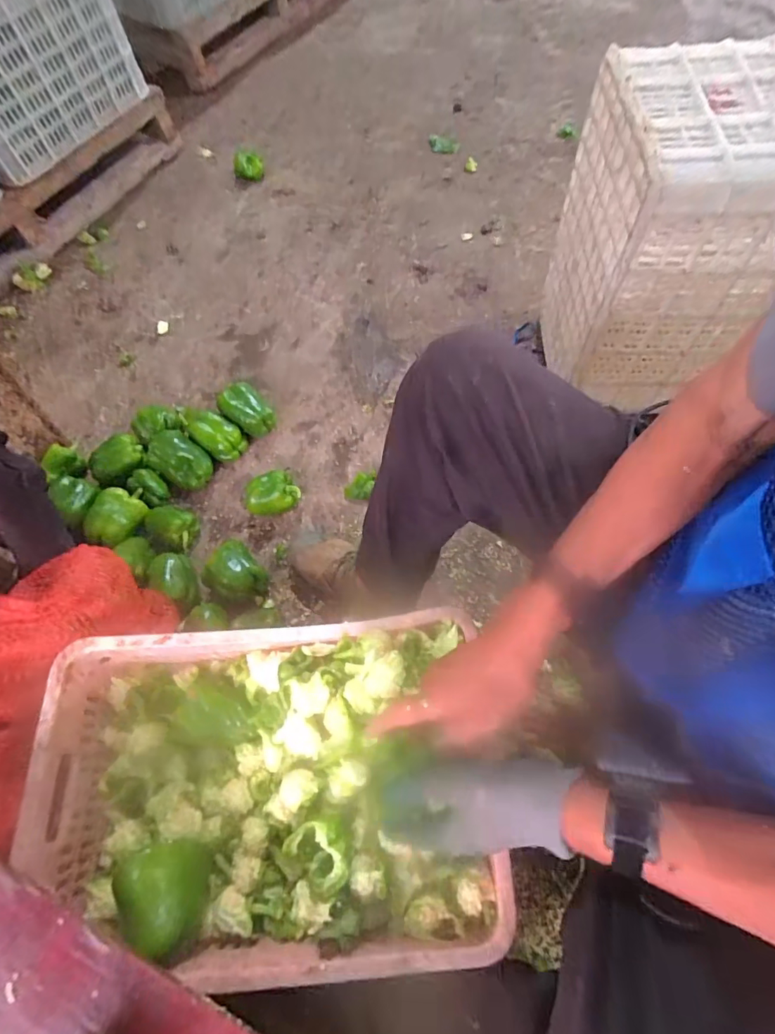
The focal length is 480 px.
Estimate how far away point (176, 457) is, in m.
0.956
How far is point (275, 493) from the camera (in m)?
0.916
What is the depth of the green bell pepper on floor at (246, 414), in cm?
103.2
